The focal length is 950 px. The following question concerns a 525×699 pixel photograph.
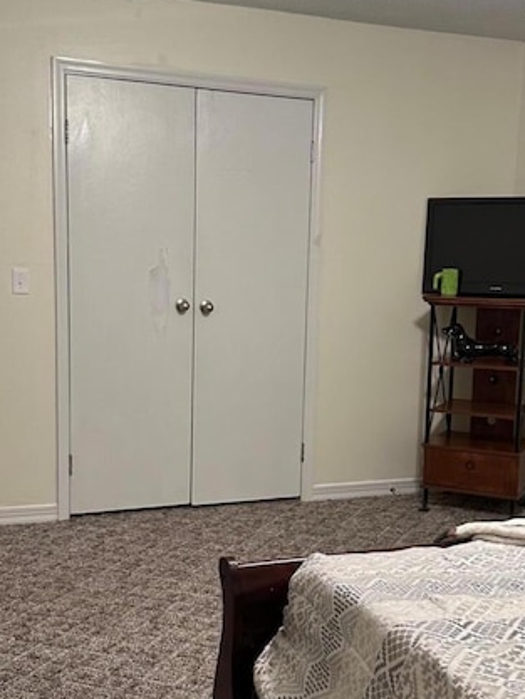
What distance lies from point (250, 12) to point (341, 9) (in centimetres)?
41

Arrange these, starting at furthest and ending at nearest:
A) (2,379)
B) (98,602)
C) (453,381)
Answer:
1. (453,381)
2. (2,379)
3. (98,602)

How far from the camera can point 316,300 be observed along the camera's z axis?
4.68m

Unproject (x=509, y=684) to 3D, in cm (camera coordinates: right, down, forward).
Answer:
(35, 47, 131)

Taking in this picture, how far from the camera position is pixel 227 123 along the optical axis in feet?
14.6

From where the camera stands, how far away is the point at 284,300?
4.64m

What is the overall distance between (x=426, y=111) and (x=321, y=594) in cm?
354

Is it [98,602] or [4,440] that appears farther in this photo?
[4,440]

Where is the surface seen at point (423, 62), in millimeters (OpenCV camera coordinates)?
(794, -1406, 4748)

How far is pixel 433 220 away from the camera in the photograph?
189 inches

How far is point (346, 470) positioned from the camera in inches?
191

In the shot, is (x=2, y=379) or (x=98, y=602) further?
(x=2, y=379)

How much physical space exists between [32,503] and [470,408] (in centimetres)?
215

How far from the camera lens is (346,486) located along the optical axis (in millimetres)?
4864

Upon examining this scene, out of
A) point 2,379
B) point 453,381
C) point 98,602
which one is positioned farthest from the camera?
point 453,381

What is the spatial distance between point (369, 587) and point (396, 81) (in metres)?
3.52

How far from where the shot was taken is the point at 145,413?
4.43 meters

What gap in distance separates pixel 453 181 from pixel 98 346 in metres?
1.99

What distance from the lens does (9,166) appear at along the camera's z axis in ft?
13.4

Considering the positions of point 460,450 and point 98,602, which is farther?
point 460,450

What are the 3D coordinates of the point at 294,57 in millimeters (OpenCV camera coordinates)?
(151, -1357, 4515)

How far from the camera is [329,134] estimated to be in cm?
462

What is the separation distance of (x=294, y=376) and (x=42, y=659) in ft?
7.17
